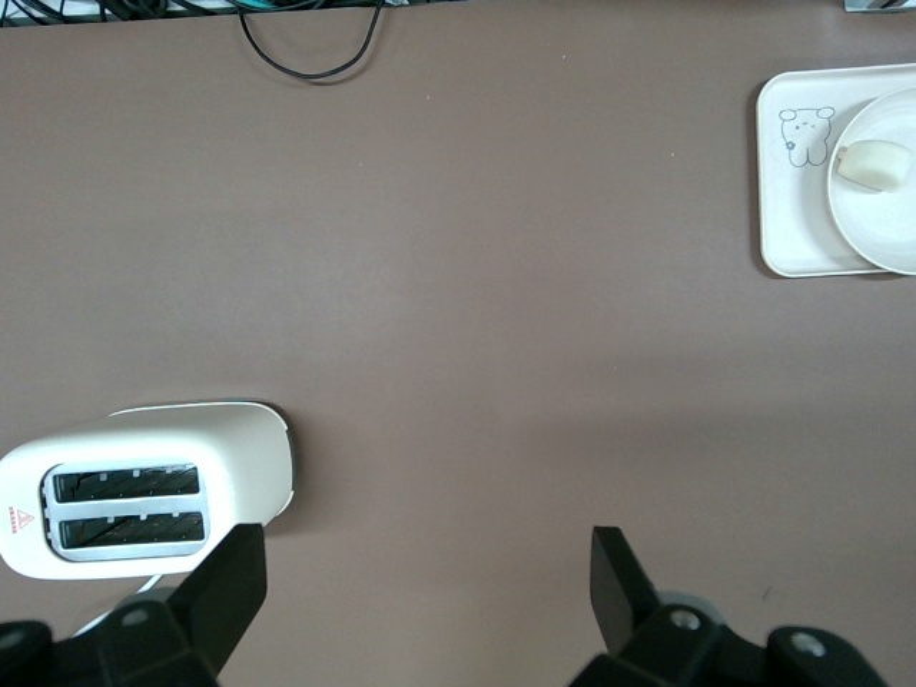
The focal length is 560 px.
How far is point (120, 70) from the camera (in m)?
0.612
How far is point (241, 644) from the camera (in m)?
0.645
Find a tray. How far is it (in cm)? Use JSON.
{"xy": [787, 201], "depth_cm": 60.8}
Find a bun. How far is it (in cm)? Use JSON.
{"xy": [869, 166], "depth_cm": 60.1}
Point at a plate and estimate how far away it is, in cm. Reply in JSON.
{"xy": [890, 222], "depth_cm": 60.8}
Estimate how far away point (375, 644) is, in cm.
64.3
